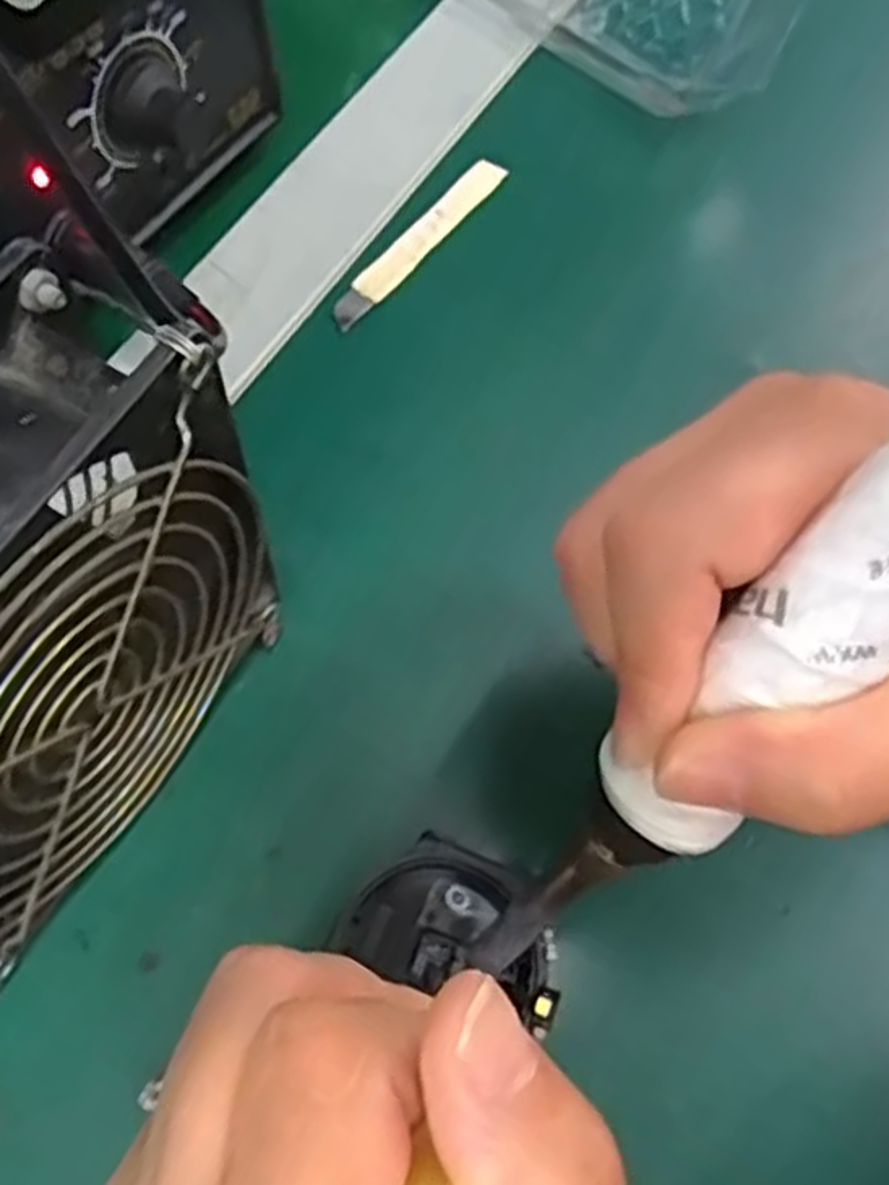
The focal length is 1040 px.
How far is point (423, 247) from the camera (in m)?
0.333
